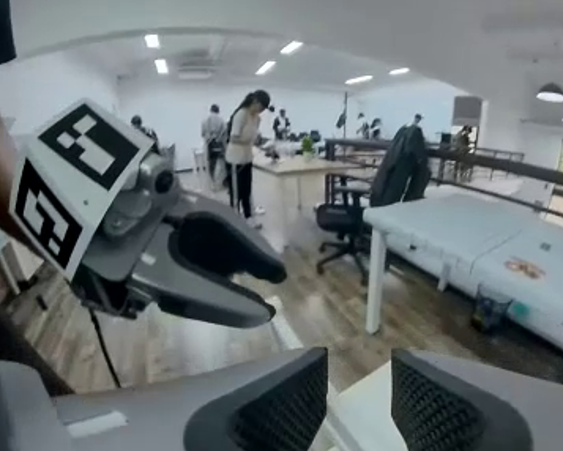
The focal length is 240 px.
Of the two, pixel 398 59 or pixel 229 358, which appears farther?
pixel 398 59

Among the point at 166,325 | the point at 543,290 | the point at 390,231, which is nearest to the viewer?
the point at 543,290

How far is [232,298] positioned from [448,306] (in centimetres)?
162.1

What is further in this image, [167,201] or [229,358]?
[229,358]

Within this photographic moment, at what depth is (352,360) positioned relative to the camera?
3.498 feet

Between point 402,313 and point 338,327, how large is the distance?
0.425m

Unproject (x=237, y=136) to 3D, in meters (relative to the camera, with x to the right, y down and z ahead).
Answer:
(-0.463, -0.878, 2.389)

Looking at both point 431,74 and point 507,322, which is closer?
point 507,322

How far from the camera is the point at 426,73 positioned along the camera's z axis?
2853mm

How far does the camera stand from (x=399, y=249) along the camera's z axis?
6.158 ft

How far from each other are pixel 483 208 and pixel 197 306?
130.4 cm

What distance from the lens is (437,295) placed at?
1.363 meters

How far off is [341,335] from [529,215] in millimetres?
1221

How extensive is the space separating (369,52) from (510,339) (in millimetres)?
3402

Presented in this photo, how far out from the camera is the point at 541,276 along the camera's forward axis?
0.388 meters

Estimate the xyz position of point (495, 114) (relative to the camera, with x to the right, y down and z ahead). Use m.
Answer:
(4.408, -2.525, 3.481)

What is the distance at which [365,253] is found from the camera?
193.3cm

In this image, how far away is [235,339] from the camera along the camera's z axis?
1316 millimetres

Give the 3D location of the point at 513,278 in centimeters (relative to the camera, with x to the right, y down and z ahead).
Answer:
(58.5, 14.3, 41.7)

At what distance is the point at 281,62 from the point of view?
4503 millimetres

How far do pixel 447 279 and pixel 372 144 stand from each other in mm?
1407

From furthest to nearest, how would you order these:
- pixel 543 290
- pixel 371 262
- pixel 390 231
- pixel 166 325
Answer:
pixel 166 325 → pixel 371 262 → pixel 390 231 → pixel 543 290

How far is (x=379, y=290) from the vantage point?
1.076 metres
